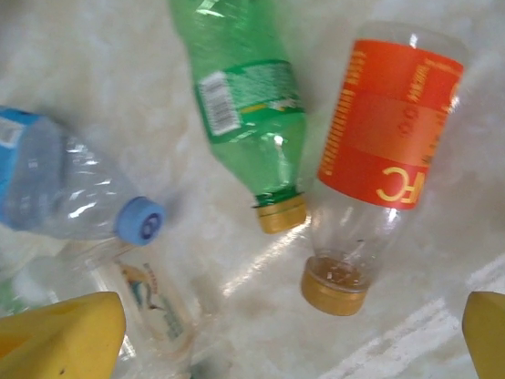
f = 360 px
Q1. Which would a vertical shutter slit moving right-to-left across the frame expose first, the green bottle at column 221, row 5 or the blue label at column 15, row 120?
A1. the green bottle

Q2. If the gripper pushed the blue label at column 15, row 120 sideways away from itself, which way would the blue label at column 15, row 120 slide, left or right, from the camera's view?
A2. left

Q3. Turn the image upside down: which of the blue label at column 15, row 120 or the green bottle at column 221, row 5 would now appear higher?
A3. the blue label

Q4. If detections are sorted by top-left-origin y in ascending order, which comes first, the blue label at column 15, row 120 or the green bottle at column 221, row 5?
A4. the green bottle

